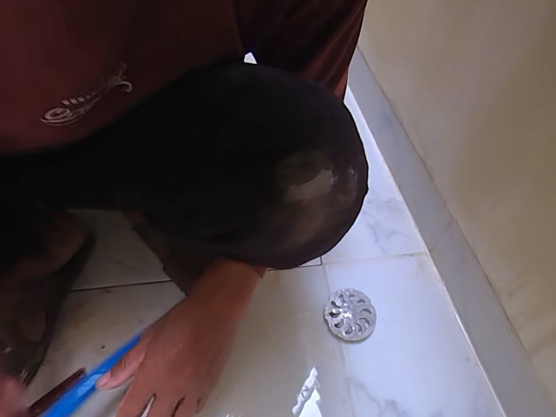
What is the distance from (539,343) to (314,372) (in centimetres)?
26.2

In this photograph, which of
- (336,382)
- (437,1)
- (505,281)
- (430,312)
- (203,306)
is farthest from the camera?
(437,1)

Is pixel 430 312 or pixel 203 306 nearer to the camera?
pixel 203 306

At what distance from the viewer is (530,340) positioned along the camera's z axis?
36.7cm

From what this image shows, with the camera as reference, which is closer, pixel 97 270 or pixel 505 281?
pixel 505 281

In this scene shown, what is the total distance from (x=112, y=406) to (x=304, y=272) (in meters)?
0.298

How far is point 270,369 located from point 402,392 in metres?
0.173

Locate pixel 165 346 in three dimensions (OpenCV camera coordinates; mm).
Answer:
(-108, 134, 346)

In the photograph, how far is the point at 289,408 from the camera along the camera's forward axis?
435mm

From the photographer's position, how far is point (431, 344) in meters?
0.471

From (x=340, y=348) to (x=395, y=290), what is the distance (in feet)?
0.396

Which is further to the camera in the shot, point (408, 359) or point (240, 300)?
point (408, 359)

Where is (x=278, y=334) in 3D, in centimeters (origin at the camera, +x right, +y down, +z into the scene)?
(0.1, 17.8, 49.3)

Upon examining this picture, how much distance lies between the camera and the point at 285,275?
0.539m

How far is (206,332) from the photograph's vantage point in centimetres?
35.1

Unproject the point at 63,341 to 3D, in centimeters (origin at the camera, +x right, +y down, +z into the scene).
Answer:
(-28.4, 17.7, 48.1)

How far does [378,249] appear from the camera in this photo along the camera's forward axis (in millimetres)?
568

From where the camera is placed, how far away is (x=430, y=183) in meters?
0.518

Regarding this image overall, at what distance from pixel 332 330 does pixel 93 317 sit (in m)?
0.332

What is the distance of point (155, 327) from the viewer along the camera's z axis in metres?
0.364

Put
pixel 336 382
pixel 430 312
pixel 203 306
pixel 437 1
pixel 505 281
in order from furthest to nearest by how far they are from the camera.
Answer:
pixel 437 1 > pixel 430 312 > pixel 336 382 > pixel 505 281 > pixel 203 306

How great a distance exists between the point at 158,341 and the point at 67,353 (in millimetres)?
208

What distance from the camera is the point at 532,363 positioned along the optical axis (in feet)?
1.199
